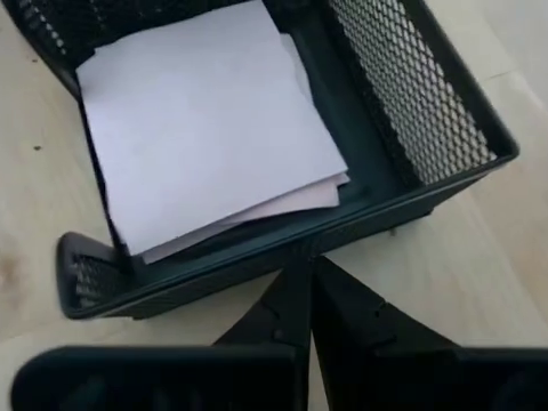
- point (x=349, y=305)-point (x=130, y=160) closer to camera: point (x=349, y=305)
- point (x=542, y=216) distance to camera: 5.3 in
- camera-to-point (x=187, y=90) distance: 5.2 in
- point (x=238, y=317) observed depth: 4.7 in
